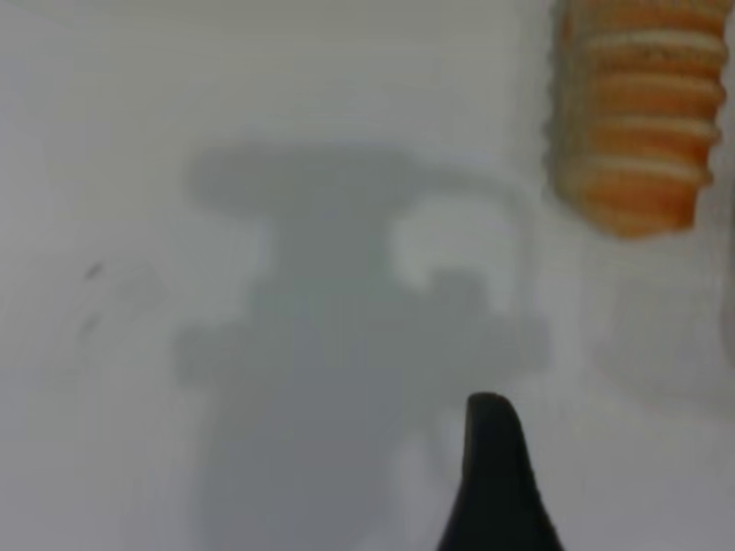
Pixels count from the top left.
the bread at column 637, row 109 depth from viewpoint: 0.27 metres.
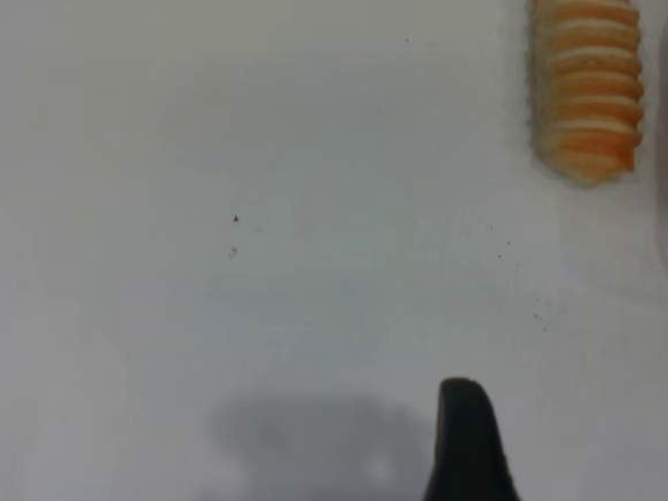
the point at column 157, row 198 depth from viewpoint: 0.45 metres.
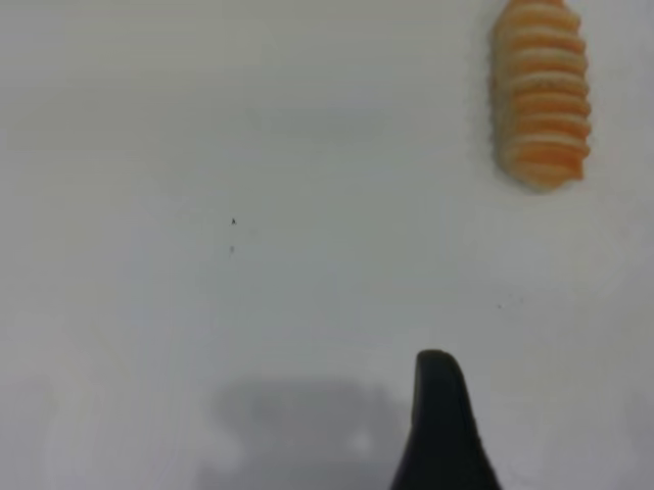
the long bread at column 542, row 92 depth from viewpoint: 0.43 metres.
